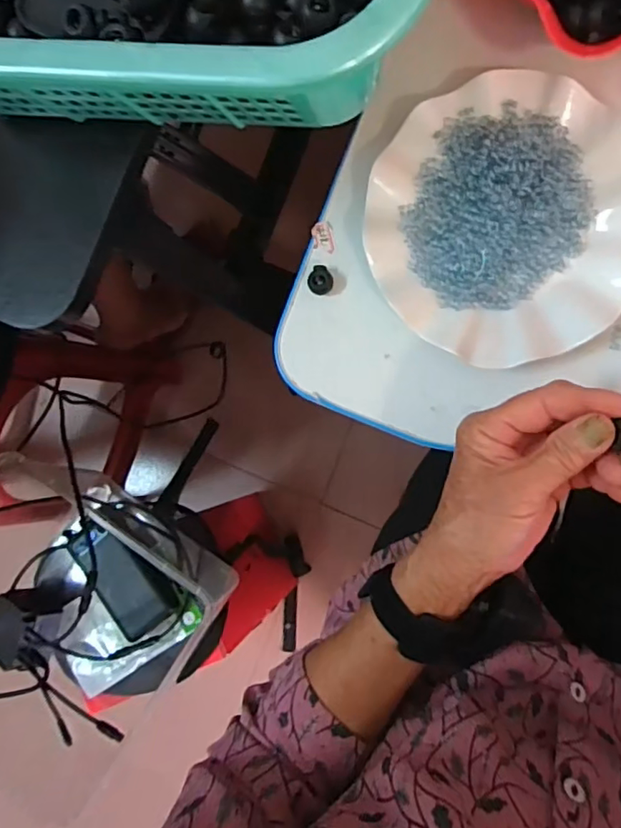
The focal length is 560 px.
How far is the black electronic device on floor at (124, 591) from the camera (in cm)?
69.1
